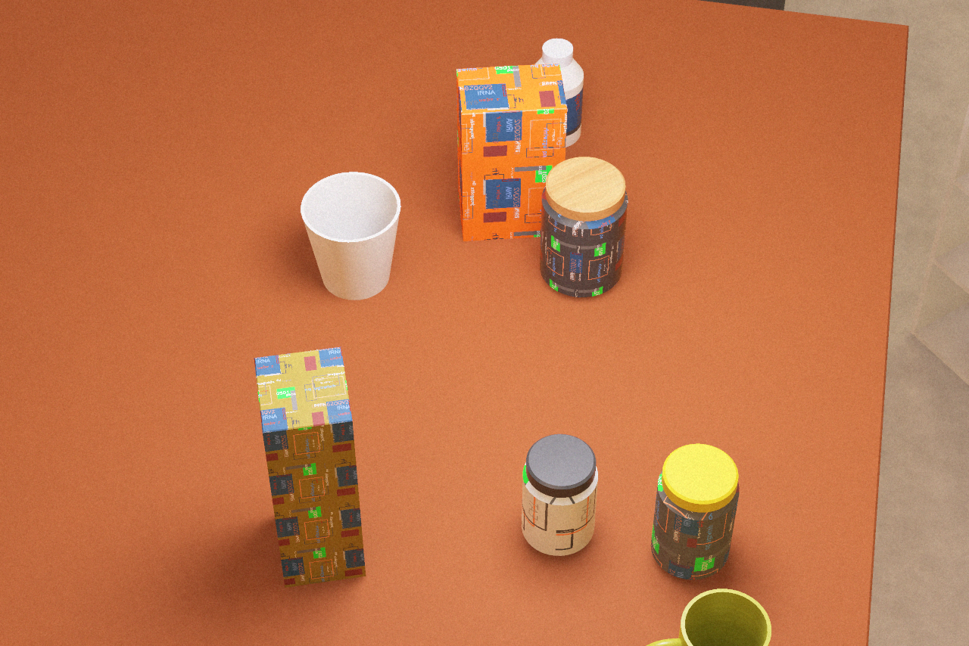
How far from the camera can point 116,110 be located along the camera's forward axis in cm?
190.4

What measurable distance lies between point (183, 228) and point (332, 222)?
0.522 feet

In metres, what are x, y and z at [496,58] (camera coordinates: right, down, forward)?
(0.013, -0.280, 1.958)

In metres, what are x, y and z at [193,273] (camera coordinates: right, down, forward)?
(-0.275, -0.047, 1.751)

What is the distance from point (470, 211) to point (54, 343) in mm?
403

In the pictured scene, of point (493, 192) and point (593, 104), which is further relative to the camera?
point (593, 104)

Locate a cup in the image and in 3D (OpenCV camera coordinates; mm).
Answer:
[352, 218], at (-124, -98, 1741)

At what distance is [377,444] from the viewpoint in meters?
1.614

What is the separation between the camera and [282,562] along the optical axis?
1.487 metres

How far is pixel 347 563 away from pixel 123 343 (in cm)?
33.8

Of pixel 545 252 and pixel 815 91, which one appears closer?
pixel 545 252

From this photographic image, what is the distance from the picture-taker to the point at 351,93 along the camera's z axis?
6.305 feet

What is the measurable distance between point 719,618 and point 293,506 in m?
0.342

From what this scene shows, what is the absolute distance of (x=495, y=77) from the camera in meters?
1.689

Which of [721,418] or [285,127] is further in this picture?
[285,127]

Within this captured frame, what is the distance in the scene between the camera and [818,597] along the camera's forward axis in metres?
1.508

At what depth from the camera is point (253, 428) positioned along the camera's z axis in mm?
1626

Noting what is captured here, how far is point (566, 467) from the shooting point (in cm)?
147.6
